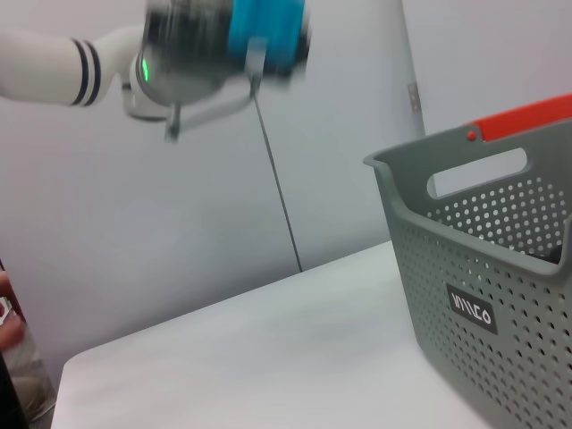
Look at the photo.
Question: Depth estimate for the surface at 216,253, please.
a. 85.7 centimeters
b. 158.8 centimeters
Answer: a

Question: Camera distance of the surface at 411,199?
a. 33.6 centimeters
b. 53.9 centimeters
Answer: b

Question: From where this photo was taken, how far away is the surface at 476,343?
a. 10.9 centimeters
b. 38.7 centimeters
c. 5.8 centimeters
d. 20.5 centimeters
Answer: b

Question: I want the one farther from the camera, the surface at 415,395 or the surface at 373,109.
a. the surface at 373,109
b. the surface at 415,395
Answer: a

